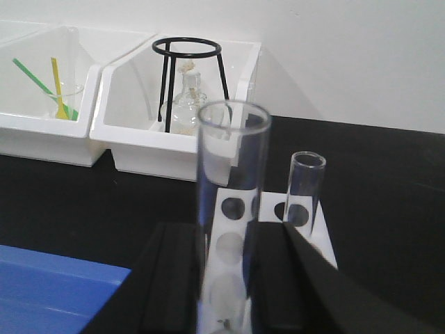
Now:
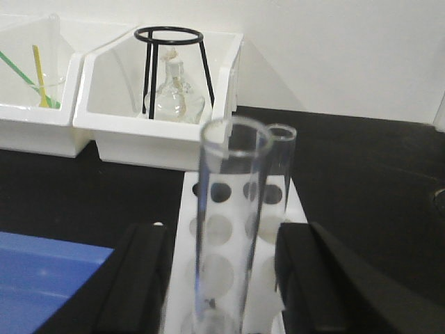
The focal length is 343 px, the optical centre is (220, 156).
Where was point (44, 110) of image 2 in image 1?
[61, 122]
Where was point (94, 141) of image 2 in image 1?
[109, 150]
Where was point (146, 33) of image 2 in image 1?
[163, 45]
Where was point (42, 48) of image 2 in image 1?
[60, 58]
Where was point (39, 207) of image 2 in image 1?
[55, 220]
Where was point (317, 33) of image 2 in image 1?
[336, 41]
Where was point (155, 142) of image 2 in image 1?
[171, 155]
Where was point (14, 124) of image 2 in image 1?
[33, 135]
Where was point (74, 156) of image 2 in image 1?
[90, 165]
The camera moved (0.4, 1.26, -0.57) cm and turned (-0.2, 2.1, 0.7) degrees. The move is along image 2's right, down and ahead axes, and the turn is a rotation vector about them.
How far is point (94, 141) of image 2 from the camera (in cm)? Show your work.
In image 1: (109, 150)
Lens distortion: small
With the camera's turn undone = (109, 150) rotated by (0.2, -2.1, -0.7) degrees = (95, 150)
Shift in y = 150 - 141 = 9 px, too small to triangulate
Depth ≈ 43.6 cm
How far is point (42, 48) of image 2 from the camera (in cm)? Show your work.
In image 1: (60, 58)
Lens distortion: small
With the camera's turn undone = (60, 58) rotated by (0.2, -2.1, -0.7) degrees = (43, 57)
Shift in y = 57 - 48 = 9 px, too small to triangulate
Depth ≈ 51.7 cm
